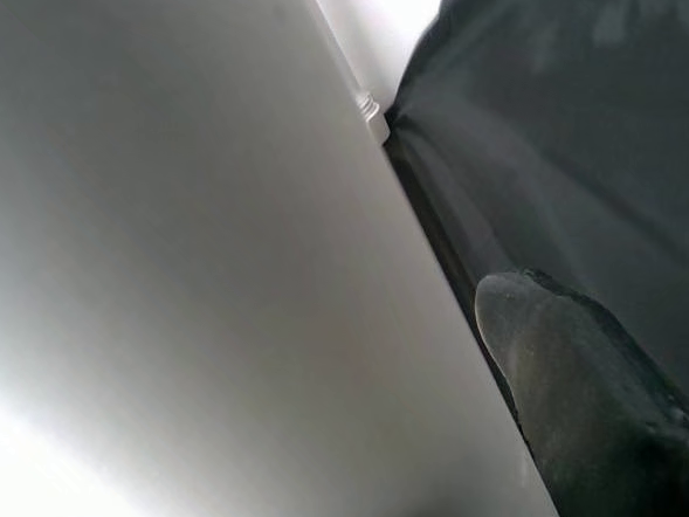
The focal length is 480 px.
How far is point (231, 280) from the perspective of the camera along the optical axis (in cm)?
6.1

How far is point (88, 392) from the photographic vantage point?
61mm

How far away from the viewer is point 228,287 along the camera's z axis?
6.1 cm

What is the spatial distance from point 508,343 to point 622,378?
0.024 meters

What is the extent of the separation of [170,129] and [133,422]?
39 millimetres

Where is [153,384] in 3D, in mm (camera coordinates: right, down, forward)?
(-26, 17, 64)

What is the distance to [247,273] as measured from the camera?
61 millimetres

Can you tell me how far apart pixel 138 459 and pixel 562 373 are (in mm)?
59

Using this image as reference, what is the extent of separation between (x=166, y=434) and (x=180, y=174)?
0.117 feet

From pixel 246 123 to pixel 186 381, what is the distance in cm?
3.6

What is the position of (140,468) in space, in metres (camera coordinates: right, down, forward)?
(-0.027, 0.028, 0.063)

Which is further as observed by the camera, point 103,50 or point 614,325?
point 614,325

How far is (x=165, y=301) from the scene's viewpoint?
6.0 centimetres

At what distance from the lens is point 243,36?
0.171 ft

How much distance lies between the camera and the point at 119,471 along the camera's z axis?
0.198 feet

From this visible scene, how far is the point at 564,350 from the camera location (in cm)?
6.8

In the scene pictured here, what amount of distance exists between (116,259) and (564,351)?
0.061 meters

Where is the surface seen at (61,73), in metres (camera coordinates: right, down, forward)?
(-0.030, -0.019, 0.049)

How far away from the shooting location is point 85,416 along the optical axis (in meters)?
0.061
